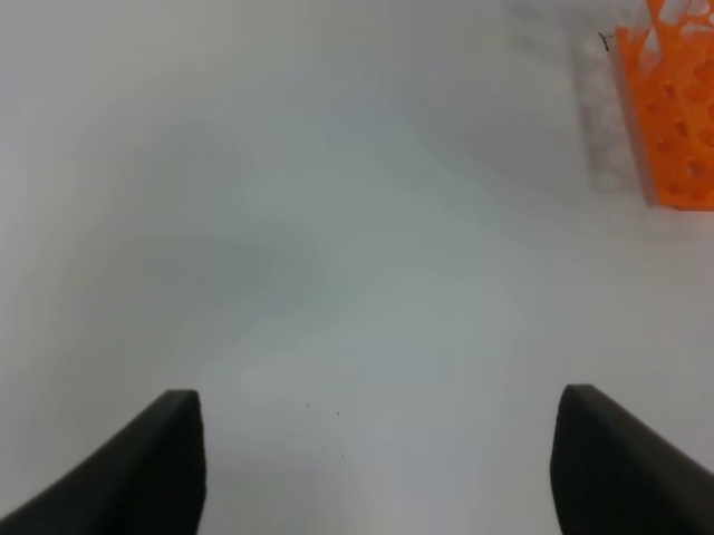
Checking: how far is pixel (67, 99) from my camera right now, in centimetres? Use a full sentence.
Seen from the camera, pixel (67, 99) lies at a depth of 45 centimetres.

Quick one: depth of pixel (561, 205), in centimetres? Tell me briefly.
The depth of pixel (561, 205) is 44 centimetres.

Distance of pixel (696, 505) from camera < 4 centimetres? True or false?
False.

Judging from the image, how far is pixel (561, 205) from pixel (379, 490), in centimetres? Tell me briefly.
Pixel (561, 205) and pixel (379, 490) sit about 21 centimetres from each other.

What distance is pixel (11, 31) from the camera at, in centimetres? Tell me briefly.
The photo places pixel (11, 31) at a depth of 48 centimetres.

